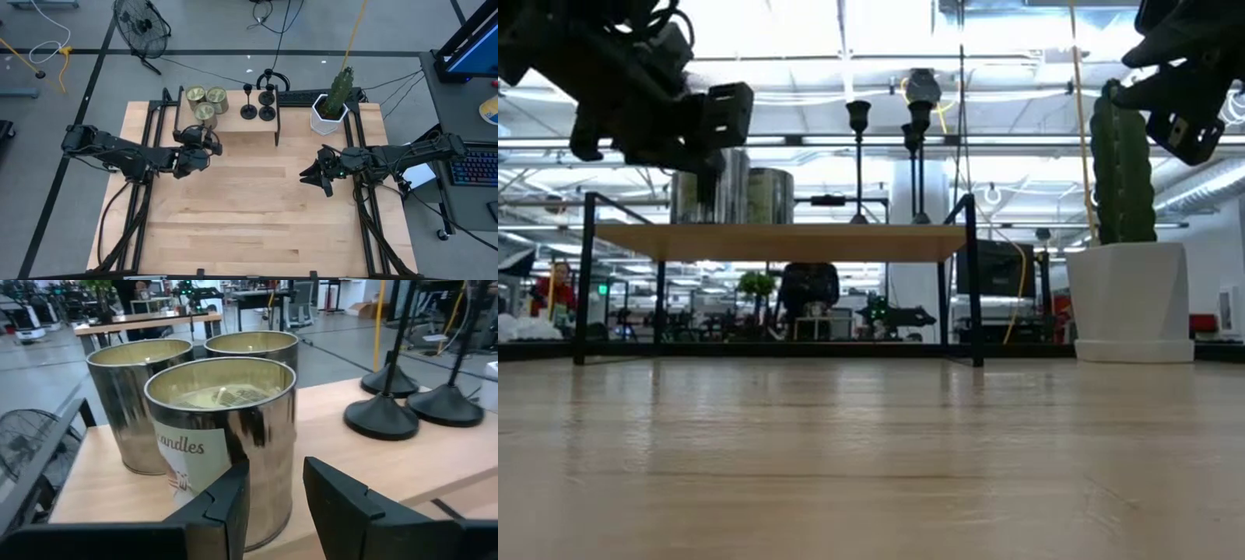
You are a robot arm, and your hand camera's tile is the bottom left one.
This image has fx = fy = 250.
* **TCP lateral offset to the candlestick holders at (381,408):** right: 11.6 centimetres
